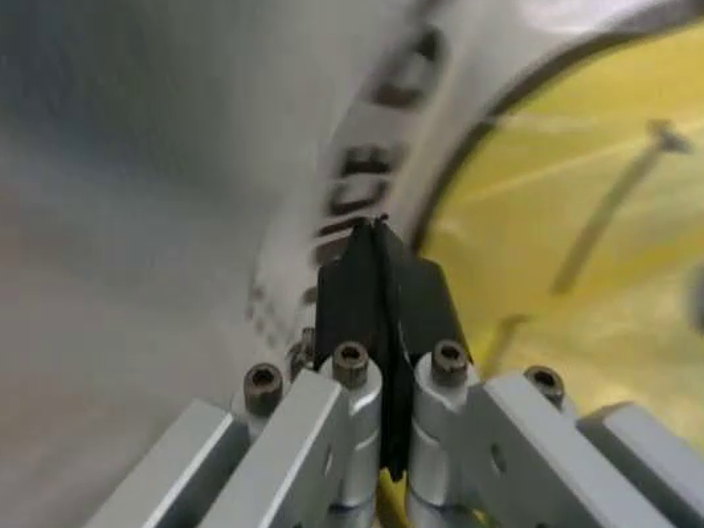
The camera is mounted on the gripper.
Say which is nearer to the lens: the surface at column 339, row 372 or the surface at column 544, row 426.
the surface at column 544, row 426
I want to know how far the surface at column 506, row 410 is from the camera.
2.9 inches
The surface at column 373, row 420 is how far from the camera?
3.6 inches
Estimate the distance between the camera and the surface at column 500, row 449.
2.9 inches
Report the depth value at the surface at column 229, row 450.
3.0 inches
